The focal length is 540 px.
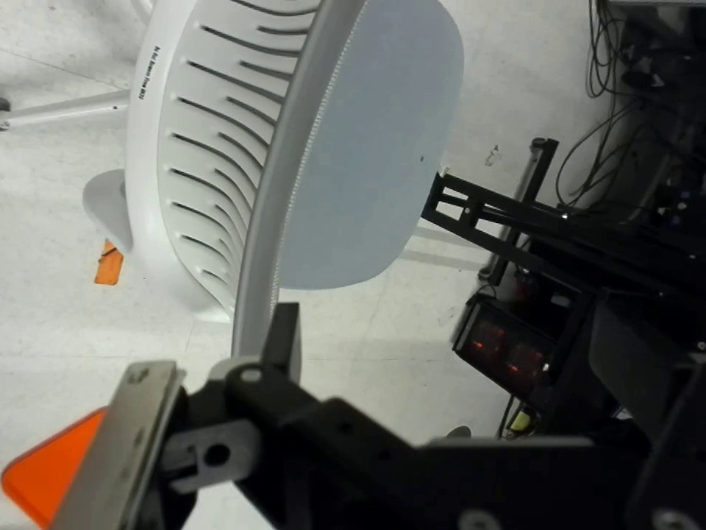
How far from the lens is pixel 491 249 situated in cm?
116.4

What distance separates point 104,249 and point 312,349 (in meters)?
0.690

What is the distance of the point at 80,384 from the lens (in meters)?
1.260

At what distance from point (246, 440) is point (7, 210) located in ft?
3.766

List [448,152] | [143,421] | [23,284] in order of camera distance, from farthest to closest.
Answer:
[448,152], [23,284], [143,421]

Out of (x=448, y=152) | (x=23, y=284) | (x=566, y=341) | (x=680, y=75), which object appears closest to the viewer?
(x=566, y=341)

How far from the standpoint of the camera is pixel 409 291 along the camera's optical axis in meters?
1.787

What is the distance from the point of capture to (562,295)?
2.021 m

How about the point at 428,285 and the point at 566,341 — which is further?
the point at 428,285

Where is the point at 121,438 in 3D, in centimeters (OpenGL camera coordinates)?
(-4.0, -3.0, -9.3)

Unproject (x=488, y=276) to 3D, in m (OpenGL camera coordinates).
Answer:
(0.497, -0.042, -1.976)

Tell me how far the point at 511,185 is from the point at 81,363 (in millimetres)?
1415

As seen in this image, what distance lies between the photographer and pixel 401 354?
6.182 ft

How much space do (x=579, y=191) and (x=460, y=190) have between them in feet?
3.557

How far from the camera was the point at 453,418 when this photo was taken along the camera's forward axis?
2.239 m

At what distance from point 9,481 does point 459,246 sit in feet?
4.635

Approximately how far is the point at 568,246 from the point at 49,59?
1.339 metres

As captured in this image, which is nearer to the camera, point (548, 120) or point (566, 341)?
point (566, 341)

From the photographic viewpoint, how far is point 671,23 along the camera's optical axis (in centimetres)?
192.7

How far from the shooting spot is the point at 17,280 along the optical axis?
110.0 centimetres

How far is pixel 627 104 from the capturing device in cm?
200.9

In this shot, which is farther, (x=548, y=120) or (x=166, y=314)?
(x=548, y=120)

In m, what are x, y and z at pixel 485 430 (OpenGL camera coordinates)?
(0.595, -0.746, -2.434)
